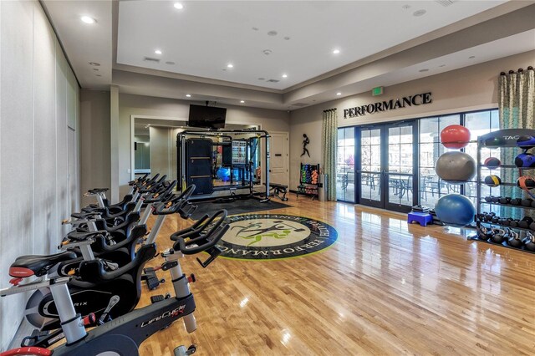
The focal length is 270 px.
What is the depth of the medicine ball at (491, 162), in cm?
473.0
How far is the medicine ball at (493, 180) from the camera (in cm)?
469.9
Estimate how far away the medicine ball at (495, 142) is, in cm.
453.5
